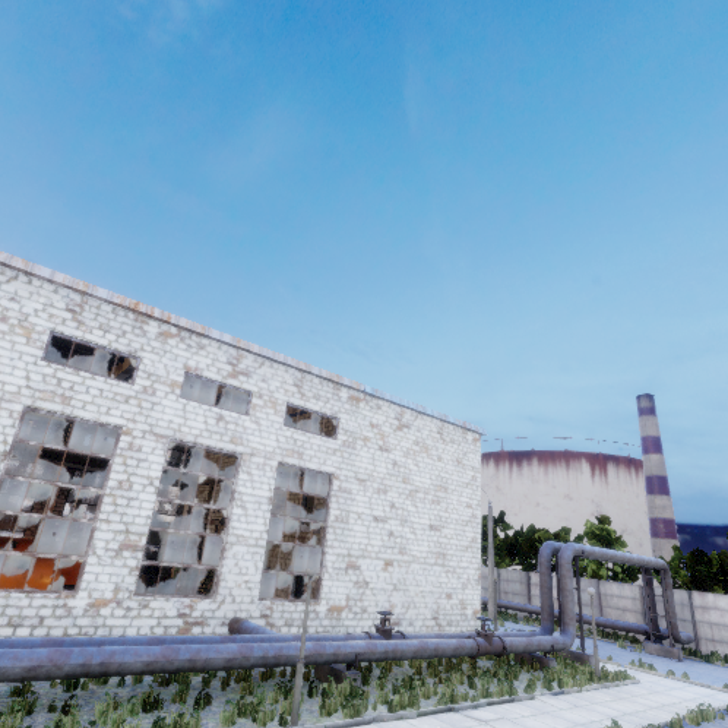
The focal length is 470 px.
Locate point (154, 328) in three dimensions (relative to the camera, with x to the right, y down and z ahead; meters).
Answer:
(-7.71, -1.25, 16.59)

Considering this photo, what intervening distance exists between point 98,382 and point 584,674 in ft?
73.7

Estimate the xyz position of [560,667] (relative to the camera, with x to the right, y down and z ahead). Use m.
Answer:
(8.15, 12.79, 20.04)

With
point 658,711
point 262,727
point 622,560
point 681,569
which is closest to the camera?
point 262,727

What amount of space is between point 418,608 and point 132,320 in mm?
17787

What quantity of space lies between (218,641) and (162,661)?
7.18 feet

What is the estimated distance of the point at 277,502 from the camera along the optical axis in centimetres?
2470

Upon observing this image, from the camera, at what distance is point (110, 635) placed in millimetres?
13487

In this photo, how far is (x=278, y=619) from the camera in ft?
56.3

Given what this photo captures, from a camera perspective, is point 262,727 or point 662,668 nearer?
point 262,727

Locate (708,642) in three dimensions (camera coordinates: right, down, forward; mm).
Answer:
(21869, 17945, 31337)

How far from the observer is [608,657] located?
957 inches

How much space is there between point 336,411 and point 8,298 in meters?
13.0

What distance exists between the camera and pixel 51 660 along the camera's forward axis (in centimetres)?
912

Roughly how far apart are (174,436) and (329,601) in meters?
9.24

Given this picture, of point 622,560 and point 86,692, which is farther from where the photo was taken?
point 622,560

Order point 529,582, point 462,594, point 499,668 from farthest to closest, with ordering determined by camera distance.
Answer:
point 529,582
point 462,594
point 499,668

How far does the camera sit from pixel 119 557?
556 inches

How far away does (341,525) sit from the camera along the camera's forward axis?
20.0 meters

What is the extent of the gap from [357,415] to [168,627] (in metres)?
11.4

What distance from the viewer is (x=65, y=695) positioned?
10415 mm

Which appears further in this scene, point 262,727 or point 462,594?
point 462,594

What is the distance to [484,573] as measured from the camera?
44.0m
